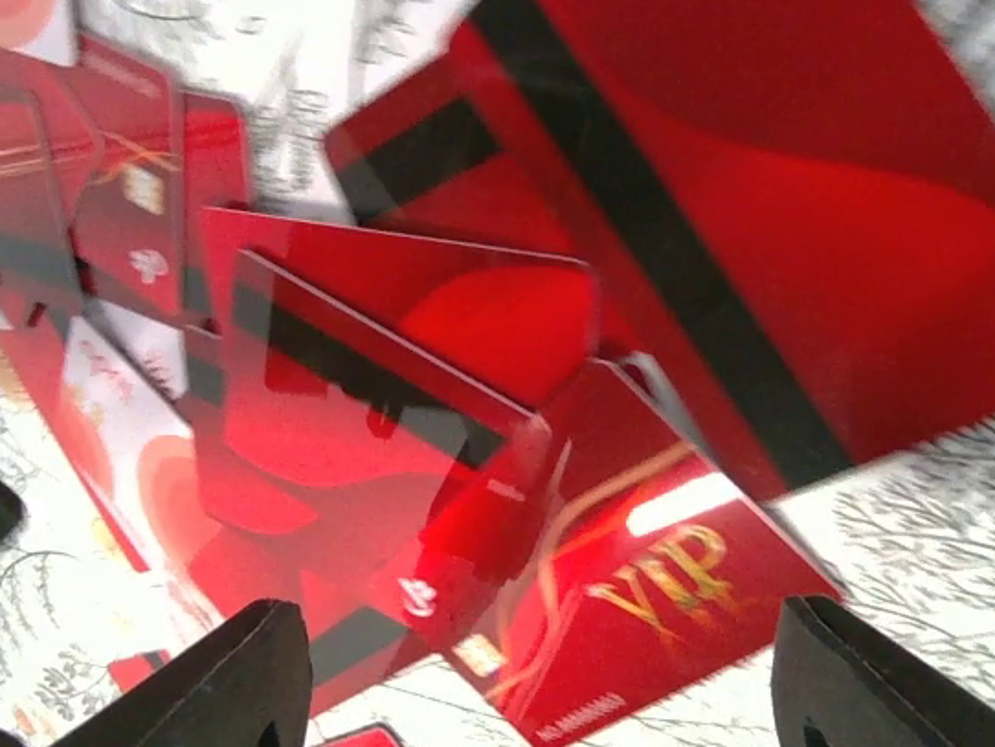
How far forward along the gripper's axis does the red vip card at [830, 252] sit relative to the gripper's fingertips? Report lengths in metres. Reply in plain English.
In the gripper's forward direction, the gap from the tips to the red vip card at [830, 252] measures 0.027 m.

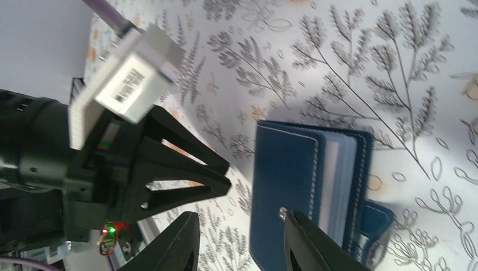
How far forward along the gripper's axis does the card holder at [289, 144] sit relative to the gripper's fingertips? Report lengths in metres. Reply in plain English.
In the gripper's forward direction, the gap from the tips to the card holder at [289, 144] measures 0.052 m.

